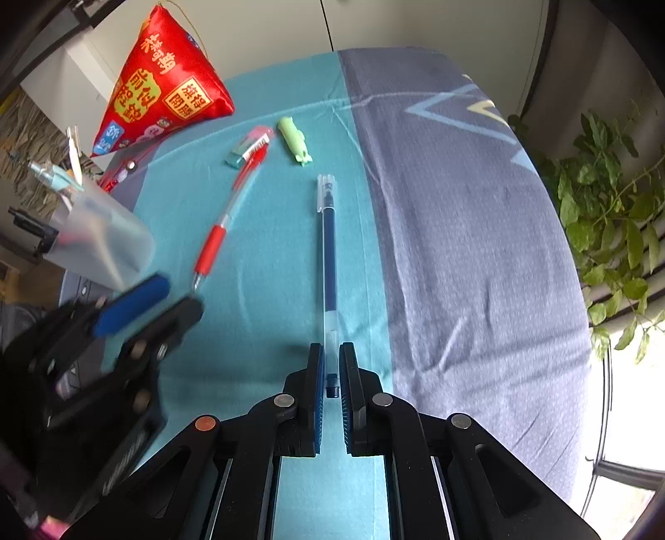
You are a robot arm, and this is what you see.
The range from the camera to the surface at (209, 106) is 217 millimeters.
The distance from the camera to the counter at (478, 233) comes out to 143 millimeters.
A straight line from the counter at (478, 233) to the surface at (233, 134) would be 241 millimeters long.
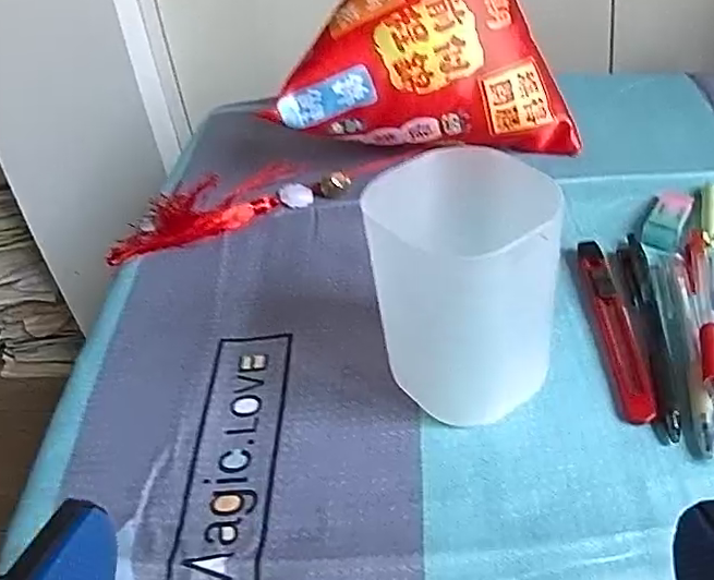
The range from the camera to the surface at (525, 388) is 282 millimeters.
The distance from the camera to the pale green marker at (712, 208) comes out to 353 millimeters.
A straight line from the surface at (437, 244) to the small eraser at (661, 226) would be 153 millimeters long.
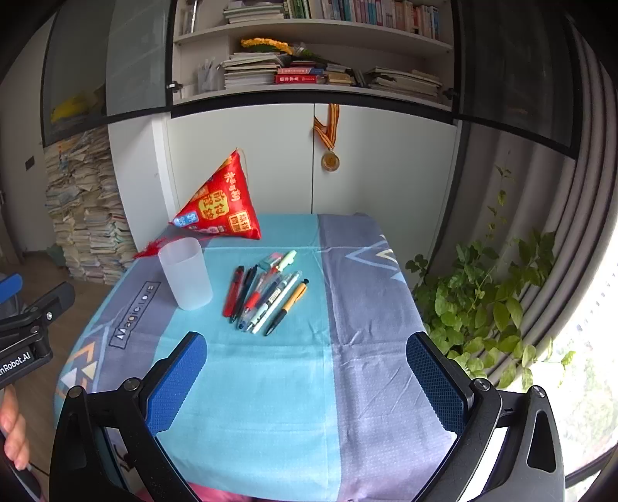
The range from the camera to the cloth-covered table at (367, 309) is 364 millimeters.
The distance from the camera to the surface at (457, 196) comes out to 787 millimeters.
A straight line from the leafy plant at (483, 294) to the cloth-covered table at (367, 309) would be 364 millimeters long.
